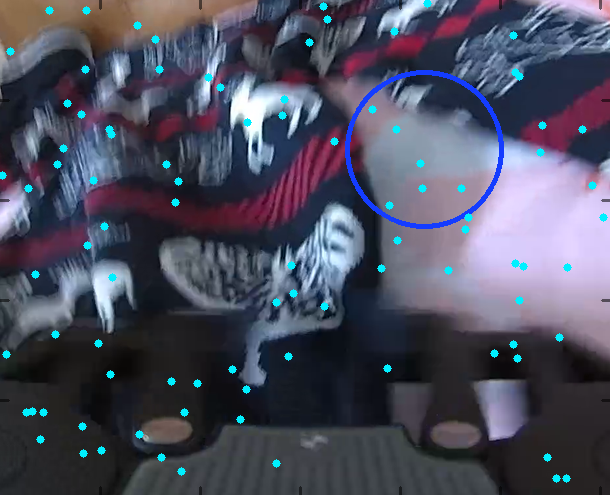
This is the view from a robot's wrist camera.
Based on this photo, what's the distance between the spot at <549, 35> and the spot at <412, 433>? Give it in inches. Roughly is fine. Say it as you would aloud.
Eight inches
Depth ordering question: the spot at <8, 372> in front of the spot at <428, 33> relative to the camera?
Yes
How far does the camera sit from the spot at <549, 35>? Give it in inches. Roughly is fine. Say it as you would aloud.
Eight inches
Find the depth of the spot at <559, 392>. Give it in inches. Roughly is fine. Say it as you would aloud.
Three inches
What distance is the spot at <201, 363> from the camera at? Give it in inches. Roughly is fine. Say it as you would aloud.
Three inches
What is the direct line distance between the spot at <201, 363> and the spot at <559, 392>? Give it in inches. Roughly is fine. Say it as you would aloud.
Two inches
